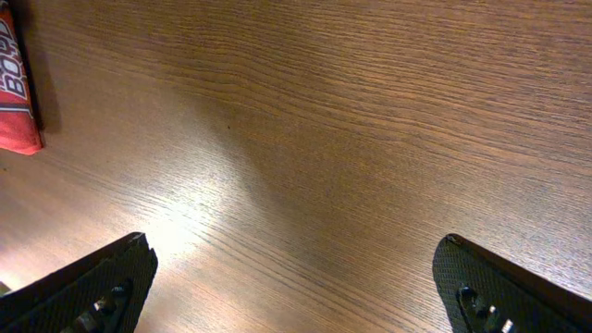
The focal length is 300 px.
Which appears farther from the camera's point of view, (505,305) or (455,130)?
(455,130)

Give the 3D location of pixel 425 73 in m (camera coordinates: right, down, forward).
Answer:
(0.089, -0.062, 0.200)

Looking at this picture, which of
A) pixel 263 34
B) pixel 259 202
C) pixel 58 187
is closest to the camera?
pixel 263 34

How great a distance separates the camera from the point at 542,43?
17.0 cm

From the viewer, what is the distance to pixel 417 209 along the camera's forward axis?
0.739 ft

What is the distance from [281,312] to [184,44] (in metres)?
0.286

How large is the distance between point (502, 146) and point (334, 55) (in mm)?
130

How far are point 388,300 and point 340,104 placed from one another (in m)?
0.170

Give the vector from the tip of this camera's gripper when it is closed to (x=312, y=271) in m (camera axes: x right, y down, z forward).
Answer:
(0.018, 0.065, 0.189)

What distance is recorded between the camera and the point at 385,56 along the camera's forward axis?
20.9 cm

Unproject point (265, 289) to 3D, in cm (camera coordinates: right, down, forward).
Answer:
(-3.0, 13.2, 31.8)

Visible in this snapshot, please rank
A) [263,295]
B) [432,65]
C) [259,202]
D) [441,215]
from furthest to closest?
[263,295]
[259,202]
[441,215]
[432,65]

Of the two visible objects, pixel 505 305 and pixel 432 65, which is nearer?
pixel 505 305

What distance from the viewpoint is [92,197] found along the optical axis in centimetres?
42.4

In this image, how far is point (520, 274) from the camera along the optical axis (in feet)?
0.220

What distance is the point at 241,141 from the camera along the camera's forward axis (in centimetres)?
28.2

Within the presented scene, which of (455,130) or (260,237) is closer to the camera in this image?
(455,130)

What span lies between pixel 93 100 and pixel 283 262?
302mm

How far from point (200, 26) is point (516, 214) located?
0.953ft

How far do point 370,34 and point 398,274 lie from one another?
0.614ft

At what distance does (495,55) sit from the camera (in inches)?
7.14

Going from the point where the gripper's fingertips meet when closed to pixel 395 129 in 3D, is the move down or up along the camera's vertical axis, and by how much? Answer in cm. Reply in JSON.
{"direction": "up", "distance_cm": 6.1}

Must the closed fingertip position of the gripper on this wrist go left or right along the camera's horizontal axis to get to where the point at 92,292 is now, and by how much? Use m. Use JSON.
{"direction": "left", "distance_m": 0.047}

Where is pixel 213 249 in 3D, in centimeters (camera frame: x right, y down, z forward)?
(-9.0, 9.4, 33.7)

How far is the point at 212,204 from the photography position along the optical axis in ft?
1.051

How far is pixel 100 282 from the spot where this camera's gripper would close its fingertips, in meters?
0.052

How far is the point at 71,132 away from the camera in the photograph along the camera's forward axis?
405 mm
